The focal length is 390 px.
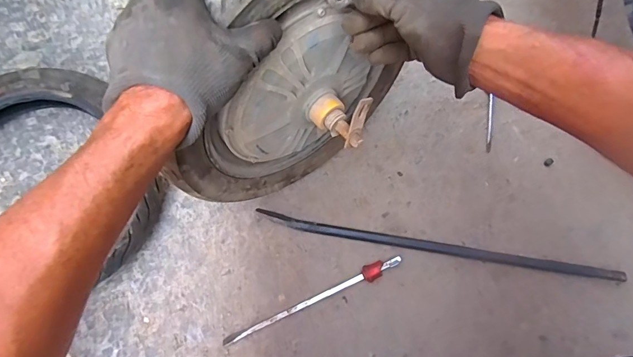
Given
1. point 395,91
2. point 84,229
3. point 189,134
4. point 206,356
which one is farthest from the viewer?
point 395,91

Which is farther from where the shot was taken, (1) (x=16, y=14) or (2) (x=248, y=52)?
(1) (x=16, y=14)

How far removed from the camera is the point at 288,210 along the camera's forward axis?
0.592m

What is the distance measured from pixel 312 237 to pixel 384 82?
0.815 ft

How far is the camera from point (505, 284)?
570 mm

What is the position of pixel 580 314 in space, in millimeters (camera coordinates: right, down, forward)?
(382, 197, 560)

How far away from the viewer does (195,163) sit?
39.0 cm

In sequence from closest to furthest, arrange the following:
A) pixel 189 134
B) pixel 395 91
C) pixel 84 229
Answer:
pixel 84 229 < pixel 189 134 < pixel 395 91

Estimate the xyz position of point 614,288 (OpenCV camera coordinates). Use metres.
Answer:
(0.436, 0.161, 0.563)

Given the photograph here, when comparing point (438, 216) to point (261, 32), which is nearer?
point (261, 32)

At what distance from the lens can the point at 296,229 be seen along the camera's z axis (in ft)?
1.916

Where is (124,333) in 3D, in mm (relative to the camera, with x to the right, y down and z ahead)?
(-271, 218, 561)

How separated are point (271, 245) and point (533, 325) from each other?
39.8cm

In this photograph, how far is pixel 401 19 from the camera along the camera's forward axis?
30.4 centimetres

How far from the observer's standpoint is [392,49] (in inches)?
14.54

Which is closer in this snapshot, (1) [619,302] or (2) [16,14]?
(1) [619,302]

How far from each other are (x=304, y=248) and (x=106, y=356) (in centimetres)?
31.0

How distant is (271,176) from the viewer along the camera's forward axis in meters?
0.530

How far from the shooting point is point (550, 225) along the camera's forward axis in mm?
596

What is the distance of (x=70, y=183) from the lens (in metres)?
0.219

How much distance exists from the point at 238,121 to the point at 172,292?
31.4cm

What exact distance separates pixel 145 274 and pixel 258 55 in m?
0.421

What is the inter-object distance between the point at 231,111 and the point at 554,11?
0.609 meters
